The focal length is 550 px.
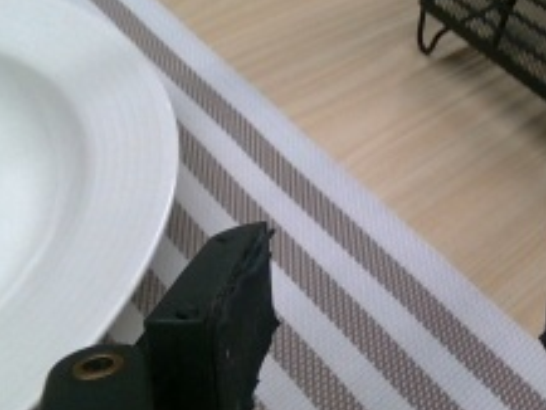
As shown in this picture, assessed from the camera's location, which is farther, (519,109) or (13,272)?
(519,109)

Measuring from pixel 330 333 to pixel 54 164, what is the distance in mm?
115

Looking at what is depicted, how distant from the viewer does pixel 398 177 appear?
21.8cm

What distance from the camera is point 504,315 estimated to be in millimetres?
178

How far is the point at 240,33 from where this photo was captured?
0.28 metres

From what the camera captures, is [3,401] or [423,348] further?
[423,348]

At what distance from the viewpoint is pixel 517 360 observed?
16.7 centimetres

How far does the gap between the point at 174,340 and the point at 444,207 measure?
0.519 feet

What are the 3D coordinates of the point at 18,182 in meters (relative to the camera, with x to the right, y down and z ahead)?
(-0.089, -0.008, 0.214)

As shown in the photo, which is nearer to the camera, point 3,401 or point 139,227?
point 3,401

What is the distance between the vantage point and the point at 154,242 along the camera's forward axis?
159 mm

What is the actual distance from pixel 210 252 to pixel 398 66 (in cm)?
19.9

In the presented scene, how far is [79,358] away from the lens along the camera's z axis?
72 millimetres

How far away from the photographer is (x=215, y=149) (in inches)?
9.04

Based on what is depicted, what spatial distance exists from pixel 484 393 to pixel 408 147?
10.9 cm

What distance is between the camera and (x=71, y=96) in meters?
0.21

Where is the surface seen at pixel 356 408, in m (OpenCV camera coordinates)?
(0.025, 0.062, 0.161)

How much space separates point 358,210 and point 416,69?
0.09m

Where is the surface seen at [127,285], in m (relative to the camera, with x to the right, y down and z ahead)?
(-0.037, 0.021, 0.151)

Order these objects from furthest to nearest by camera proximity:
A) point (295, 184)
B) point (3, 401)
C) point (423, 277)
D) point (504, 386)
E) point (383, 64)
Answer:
point (383, 64) > point (295, 184) > point (423, 277) > point (504, 386) > point (3, 401)

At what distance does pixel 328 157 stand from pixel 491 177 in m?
0.07

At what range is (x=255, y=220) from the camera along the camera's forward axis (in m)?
0.21

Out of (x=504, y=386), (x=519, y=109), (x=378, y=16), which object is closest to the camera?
(x=504, y=386)
